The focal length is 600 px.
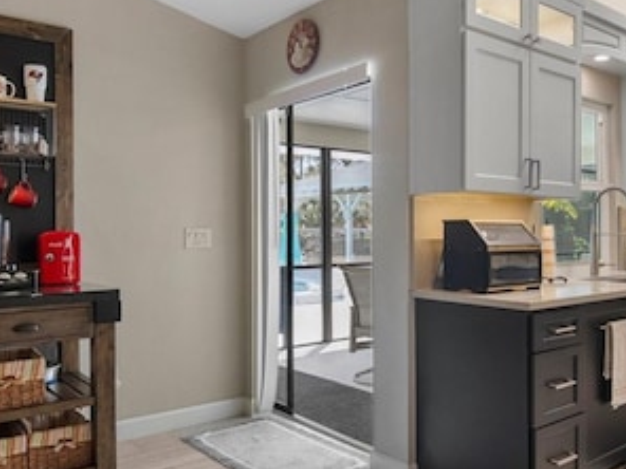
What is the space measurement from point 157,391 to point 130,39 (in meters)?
2.14

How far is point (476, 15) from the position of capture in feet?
8.75

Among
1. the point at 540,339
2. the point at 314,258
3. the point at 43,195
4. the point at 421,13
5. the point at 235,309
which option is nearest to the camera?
the point at 540,339

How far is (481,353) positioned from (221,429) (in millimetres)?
1939

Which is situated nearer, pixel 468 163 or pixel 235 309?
pixel 468 163

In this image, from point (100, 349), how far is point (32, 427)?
0.53m

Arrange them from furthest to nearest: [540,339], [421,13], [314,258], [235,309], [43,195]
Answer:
[314,258], [235,309], [43,195], [421,13], [540,339]

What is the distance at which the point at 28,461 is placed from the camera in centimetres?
278

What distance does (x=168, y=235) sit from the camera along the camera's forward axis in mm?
3836

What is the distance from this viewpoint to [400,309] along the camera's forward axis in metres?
2.89

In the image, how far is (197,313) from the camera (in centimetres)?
396

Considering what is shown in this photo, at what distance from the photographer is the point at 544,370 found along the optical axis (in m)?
2.38

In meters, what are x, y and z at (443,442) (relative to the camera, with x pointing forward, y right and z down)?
(2.70, 0.61, 0.97)

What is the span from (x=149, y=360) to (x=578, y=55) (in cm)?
306

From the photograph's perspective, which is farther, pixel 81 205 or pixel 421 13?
pixel 81 205

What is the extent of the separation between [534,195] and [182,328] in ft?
7.56

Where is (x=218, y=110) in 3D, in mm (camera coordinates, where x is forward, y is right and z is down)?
(4048, -601, -813)

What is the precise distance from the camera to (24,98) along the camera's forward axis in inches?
132

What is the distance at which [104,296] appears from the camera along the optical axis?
291 centimetres

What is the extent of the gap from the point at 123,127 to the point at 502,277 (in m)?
2.36

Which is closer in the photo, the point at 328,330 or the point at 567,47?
the point at 567,47

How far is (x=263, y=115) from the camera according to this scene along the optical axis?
401 cm

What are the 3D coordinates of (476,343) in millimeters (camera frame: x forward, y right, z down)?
(2539, 723, 478)
